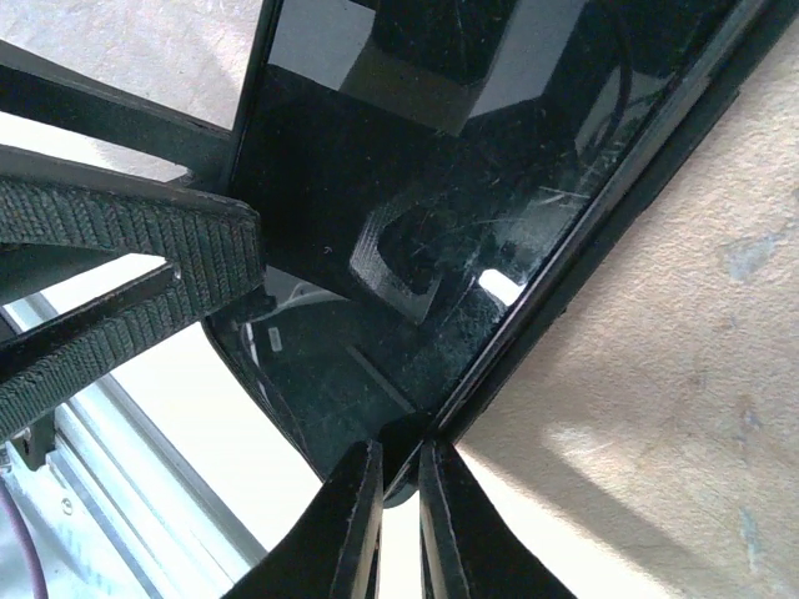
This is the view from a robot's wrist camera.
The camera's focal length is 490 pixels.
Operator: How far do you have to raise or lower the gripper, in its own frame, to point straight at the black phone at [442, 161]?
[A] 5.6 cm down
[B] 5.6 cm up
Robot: [B] 5.6 cm up
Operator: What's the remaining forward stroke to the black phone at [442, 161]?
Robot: 1.4 cm.
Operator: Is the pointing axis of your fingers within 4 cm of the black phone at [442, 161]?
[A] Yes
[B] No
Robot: [B] No
